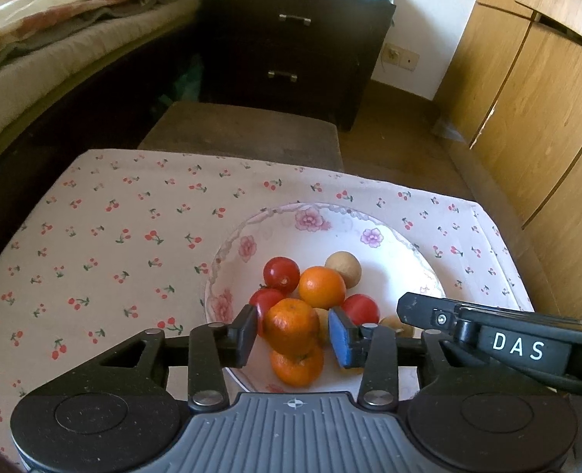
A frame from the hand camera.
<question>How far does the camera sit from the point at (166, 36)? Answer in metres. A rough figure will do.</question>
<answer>Maybe 0.51 m.</answer>
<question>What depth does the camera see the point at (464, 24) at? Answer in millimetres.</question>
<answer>It's roughly 857 mm from the lens.</answer>
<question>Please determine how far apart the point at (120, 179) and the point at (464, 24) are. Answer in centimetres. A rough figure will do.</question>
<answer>Around 143 cm.</answer>
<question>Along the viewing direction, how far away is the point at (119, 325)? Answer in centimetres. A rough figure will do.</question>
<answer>The point at (119, 325) sits about 18 cm away.</answer>
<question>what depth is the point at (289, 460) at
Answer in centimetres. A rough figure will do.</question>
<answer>4 cm or so.</answer>
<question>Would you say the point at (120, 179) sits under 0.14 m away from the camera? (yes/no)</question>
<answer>no</answer>
